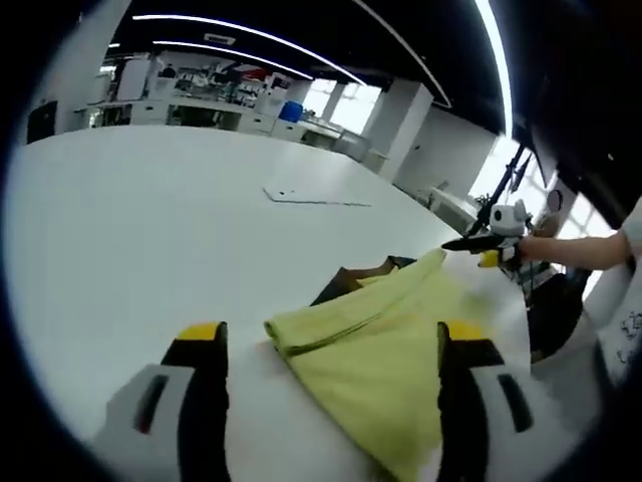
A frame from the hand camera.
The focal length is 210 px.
Prompt: From the camera, how far is the spot at (281,229)? Give it in inches.
Response: about 11.9 inches

Prompt: How much more distant from the viewpoint is the spot at (286,247) than the spot at (211,300)? Give it in inches.
Response: about 4.3 inches

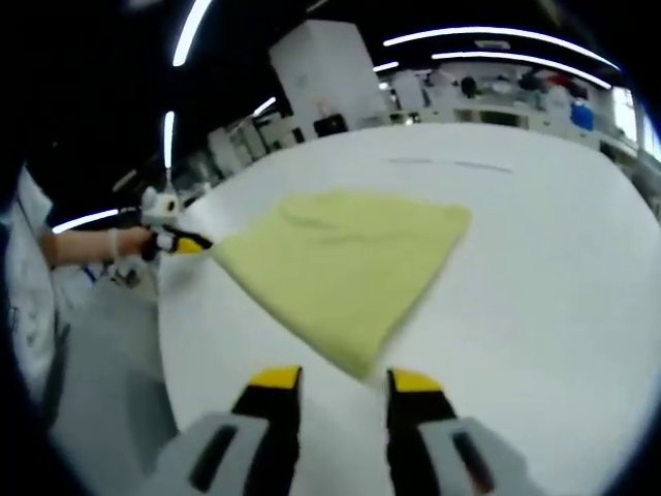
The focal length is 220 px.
Prompt: From the camera, how far is the spot at (378,424)? Give it in inches.
Response: about 4.0 inches

Prompt: How much more distant from the viewpoint is the spot at (353,94) than the spot at (354,343)? Give it in inches.
Response: about 76.7 inches

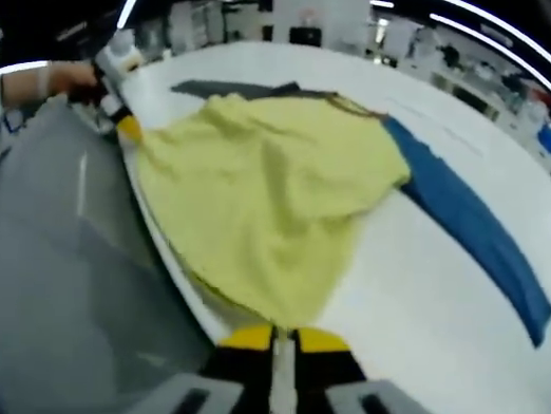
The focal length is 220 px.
Prompt: From the camera, how far is the spot at (411,53)? Give it in inches.
Response: about 63.0 inches

Prompt: How much more distant from the viewpoint is the spot at (328,194) than the spot at (401,288)? Give it in inches.
Response: about 2.6 inches

